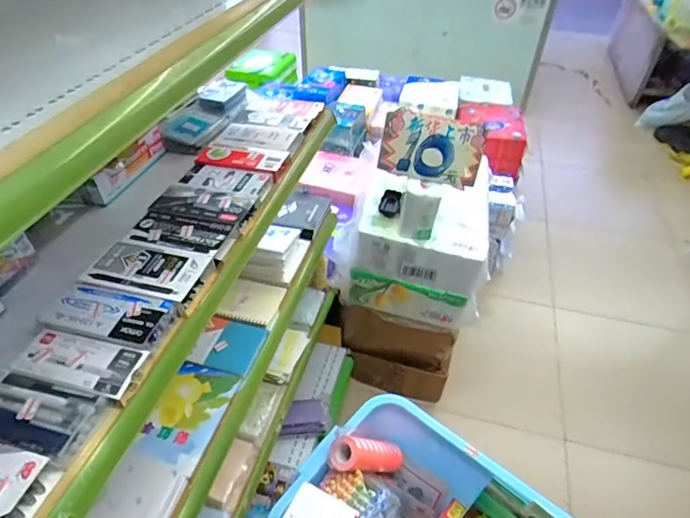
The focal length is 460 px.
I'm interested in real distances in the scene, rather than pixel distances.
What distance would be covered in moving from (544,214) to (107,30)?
2.277 meters

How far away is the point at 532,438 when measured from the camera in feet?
5.186

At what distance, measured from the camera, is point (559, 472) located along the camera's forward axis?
1522mm

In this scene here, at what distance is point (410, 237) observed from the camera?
1.201 metres

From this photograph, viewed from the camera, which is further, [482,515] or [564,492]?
[564,492]

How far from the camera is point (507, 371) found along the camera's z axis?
69.11 inches

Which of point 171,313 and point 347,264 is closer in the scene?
point 171,313

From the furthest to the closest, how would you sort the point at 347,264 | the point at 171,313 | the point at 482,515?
the point at 347,264 > the point at 482,515 > the point at 171,313

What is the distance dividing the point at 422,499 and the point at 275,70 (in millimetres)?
2085

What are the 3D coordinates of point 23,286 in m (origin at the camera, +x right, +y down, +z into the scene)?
(-0.437, 0.038, 0.624)

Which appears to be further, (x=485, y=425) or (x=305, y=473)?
(x=485, y=425)

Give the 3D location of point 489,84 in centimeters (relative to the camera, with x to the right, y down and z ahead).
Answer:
(72.4, -87.5, 230.9)

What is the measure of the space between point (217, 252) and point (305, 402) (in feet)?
2.974

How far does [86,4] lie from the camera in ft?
2.465

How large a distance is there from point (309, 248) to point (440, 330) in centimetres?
54.2

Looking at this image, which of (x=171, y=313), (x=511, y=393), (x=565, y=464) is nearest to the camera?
(x=171, y=313)

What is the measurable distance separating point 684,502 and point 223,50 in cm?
177.0

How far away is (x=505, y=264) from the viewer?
211.1cm

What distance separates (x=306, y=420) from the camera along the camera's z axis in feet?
4.552

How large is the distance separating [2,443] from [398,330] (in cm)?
119.5

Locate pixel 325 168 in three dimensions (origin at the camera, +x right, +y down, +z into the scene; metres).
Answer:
(-0.073, -0.337, 1.712)

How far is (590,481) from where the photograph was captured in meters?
1.488

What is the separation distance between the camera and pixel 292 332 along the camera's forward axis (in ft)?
4.033
